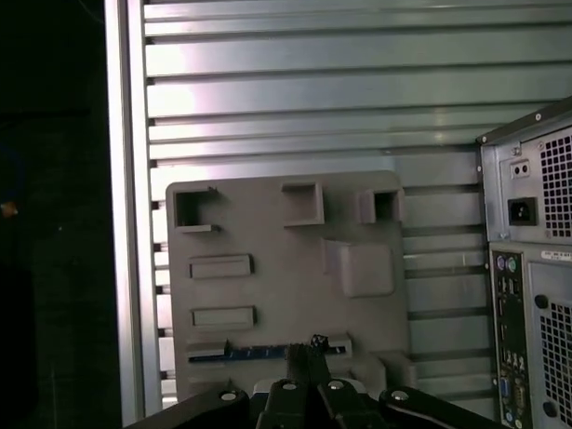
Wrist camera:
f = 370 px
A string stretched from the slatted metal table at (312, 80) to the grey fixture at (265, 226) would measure 148 millimeters.
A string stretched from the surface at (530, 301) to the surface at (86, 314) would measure 1186 millimeters.
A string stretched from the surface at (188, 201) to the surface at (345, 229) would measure 147 millimeters.
